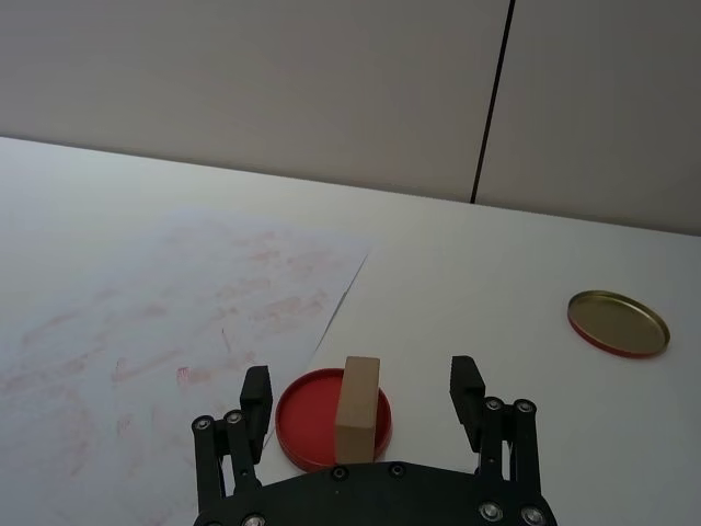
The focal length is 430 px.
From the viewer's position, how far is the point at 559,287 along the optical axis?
0.349m

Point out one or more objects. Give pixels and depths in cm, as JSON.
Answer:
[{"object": "red disc", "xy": [301, 411], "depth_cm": 24.7}, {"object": "stamp", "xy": [358, 409], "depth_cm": 19.9}]

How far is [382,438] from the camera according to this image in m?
0.232

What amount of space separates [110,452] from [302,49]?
372mm

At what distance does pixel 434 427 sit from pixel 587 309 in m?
0.164

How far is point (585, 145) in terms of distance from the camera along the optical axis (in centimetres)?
39.9

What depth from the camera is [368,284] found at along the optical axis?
348 mm

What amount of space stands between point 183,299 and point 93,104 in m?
0.347

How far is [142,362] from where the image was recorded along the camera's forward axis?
27.9 cm

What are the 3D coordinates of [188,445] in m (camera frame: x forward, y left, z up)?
(0.234, 0.087, -0.099)

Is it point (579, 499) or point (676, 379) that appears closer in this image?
point (579, 499)

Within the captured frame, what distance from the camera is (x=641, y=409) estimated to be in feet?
0.849

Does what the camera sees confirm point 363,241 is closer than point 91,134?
Yes

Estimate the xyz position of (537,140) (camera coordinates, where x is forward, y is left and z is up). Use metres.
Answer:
(0.408, -0.180, 0.117)

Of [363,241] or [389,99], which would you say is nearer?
[363,241]

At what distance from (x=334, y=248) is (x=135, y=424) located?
0.209 meters

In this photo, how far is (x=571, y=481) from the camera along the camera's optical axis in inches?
8.77

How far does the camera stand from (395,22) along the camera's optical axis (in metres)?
0.382
